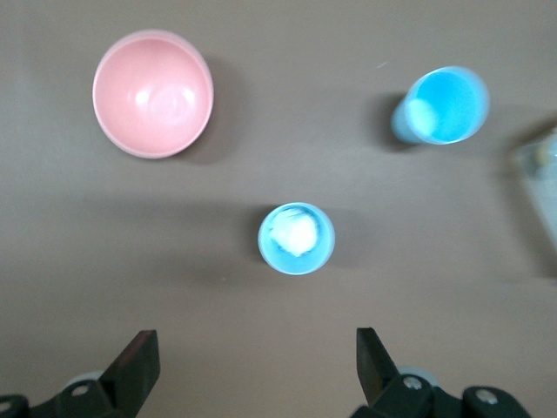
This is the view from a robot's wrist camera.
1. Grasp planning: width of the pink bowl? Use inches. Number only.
5.2
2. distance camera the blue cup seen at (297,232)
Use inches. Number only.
16.0
